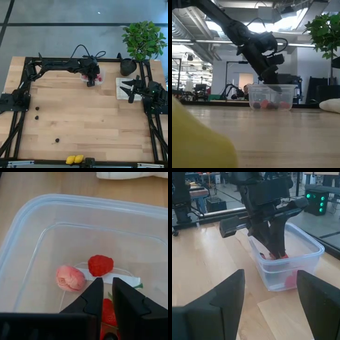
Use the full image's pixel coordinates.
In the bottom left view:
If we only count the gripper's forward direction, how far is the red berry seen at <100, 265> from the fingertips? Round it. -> 5 centimeters.
